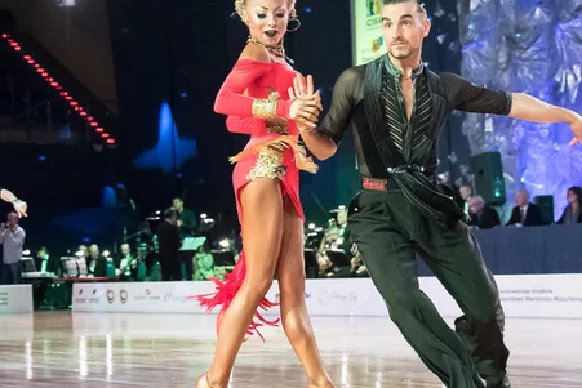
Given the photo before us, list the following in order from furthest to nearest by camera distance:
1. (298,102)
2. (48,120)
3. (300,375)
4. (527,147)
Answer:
(48,120)
(527,147)
(300,375)
(298,102)

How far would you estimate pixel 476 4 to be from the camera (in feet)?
63.0

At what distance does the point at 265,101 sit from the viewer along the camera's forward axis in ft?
14.8

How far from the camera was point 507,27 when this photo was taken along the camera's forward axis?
61.5ft

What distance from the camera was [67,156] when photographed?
77.9 feet

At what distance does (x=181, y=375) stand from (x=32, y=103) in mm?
17796

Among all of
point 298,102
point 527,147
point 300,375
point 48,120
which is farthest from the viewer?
point 48,120

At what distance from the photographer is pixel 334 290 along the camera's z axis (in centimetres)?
1549

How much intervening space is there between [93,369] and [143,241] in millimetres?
14360

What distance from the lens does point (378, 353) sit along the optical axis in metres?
8.27

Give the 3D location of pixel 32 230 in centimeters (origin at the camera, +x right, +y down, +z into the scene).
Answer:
(-544, 76, 2347)

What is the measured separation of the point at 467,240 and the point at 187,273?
51.2ft

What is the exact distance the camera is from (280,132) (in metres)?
4.67

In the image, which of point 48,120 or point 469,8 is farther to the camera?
point 48,120

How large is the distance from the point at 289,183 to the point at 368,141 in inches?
17.0

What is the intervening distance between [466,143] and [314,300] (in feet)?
16.0

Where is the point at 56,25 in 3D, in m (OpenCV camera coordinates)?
(-5.14, -3.70, 24.39)

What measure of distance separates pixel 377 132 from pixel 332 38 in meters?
16.4

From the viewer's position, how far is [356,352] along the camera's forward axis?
8.41m

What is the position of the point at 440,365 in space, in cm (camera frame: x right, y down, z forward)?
(55, 64, 409)

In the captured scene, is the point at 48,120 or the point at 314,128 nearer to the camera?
the point at 314,128

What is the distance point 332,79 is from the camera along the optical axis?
20589 millimetres

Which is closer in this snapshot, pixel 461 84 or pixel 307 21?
pixel 461 84
